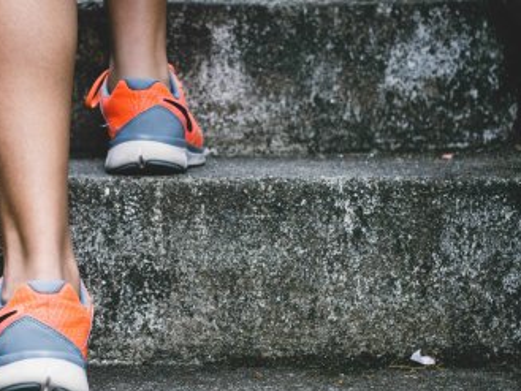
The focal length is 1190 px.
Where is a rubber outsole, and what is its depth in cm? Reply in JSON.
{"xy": [29, 382], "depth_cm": 83.4}
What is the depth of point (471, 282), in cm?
97.0
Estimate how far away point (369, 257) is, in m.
0.97
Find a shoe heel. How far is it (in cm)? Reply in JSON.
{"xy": [146, 159], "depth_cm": 99.4}
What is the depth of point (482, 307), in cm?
96.9
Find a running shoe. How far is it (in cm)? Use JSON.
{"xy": [29, 344], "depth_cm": 84.3}
